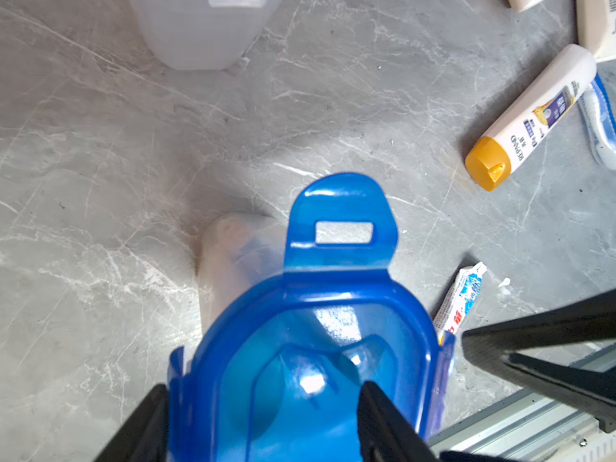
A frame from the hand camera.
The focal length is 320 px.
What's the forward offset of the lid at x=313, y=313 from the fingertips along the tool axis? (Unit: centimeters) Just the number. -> 0.7
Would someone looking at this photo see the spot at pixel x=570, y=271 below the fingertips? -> no
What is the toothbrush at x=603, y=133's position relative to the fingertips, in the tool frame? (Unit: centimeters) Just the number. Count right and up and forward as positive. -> (+30.4, +2.0, +22.8)
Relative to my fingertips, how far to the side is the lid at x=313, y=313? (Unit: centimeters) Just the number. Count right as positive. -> +1.3
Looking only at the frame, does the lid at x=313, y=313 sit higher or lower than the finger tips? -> higher
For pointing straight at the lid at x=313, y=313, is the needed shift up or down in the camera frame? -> up
